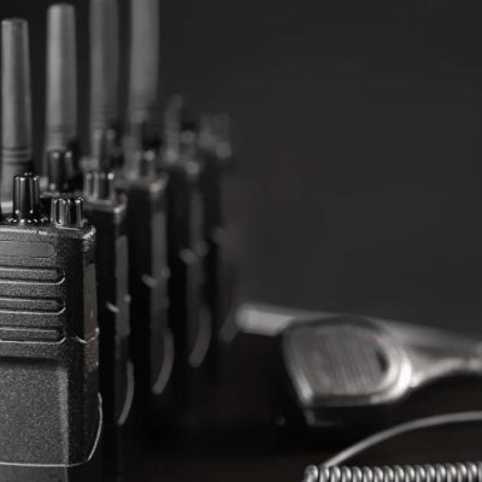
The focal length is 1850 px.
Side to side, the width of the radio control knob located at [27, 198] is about 1 cm.
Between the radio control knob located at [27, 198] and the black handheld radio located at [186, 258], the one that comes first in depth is the radio control knob.
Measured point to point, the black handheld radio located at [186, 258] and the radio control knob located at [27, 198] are 15 cm apart.
